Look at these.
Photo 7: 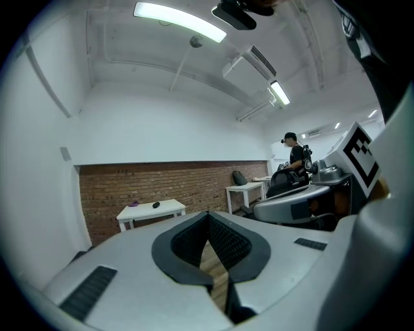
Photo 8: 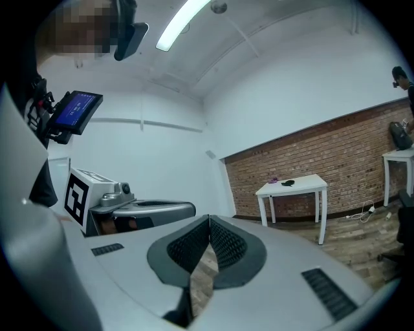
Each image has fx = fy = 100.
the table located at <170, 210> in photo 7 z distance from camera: 103 cm
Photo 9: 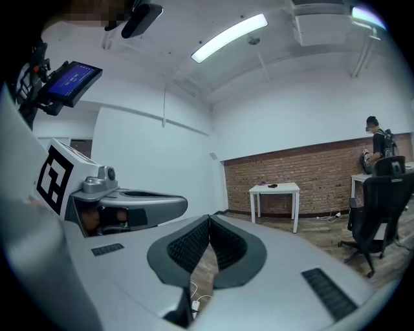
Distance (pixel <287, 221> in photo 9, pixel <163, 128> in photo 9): 292 cm
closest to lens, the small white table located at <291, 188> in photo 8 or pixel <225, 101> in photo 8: the small white table located at <291, 188> in photo 8
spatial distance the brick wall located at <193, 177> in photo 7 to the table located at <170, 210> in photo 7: 89 cm
